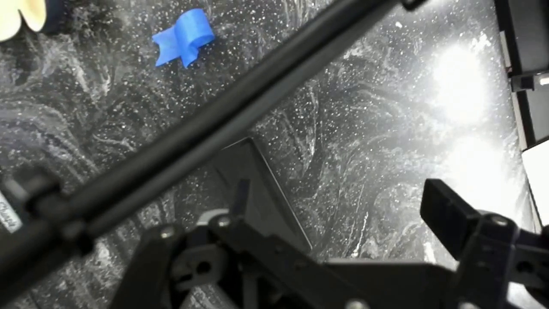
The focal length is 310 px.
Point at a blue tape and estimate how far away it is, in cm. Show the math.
Location: (180, 41)
Edges: (156, 61), (208, 22)
Size in the image = √((208 − 156)² + (61 − 22)²) = 65 px
Physical size ≈ 5.9 cm
Depth = focal length × physical size / size in the image = 310 × 5.9 / 65 = 28.1 cm
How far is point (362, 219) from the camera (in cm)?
31.9
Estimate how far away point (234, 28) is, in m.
0.28
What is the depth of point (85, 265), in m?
0.31
